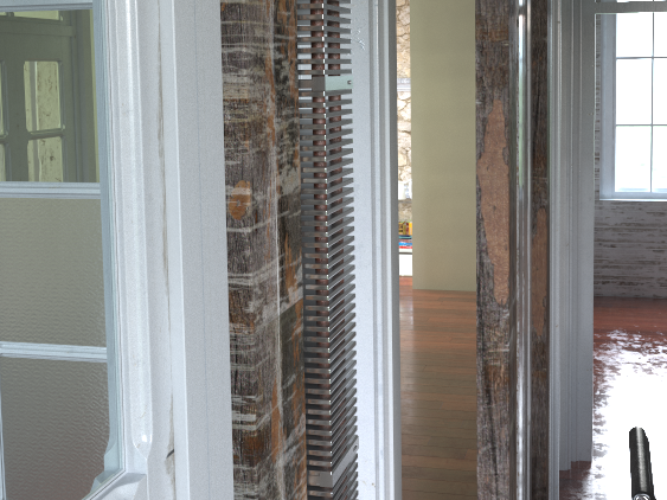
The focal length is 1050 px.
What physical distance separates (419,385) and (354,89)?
4130 millimetres

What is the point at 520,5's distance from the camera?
2828mm

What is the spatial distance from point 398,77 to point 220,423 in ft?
33.6

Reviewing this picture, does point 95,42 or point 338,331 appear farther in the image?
point 338,331

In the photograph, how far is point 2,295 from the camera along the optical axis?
1.96ft

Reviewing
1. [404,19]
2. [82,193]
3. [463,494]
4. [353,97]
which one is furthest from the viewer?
[404,19]

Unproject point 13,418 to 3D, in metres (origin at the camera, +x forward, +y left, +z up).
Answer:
(0.61, 0.18, -0.10)

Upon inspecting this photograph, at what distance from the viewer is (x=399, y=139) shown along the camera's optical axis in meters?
11.0

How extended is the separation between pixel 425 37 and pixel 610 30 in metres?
1.51

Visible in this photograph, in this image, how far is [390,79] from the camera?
2.47 meters

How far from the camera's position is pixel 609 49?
8.47m

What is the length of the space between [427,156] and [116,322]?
826 centimetres

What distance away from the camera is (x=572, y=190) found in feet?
16.1

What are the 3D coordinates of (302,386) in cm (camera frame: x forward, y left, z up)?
(105, 3, -13)

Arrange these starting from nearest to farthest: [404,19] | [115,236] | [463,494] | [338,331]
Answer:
[115,236] → [338,331] → [463,494] → [404,19]

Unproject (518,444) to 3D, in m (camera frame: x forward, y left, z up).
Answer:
(2.99, -0.52, -0.55)

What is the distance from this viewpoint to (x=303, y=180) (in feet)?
3.36

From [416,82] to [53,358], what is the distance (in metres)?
8.34

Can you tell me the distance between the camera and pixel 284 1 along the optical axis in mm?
956

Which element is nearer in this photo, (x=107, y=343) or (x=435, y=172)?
(x=107, y=343)

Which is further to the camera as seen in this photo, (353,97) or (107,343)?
(353,97)

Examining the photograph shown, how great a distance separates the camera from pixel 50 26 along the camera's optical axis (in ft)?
2.07

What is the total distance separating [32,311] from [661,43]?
844 centimetres
